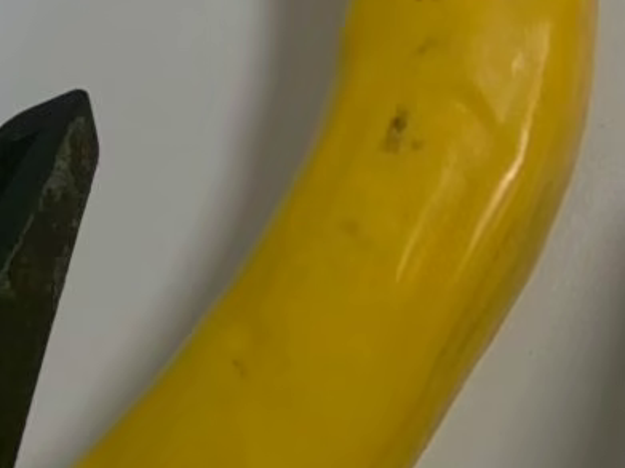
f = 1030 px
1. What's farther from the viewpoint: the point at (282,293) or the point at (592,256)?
the point at (592,256)
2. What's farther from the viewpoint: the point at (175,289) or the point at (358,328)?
the point at (175,289)
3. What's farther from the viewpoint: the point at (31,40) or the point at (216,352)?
the point at (31,40)
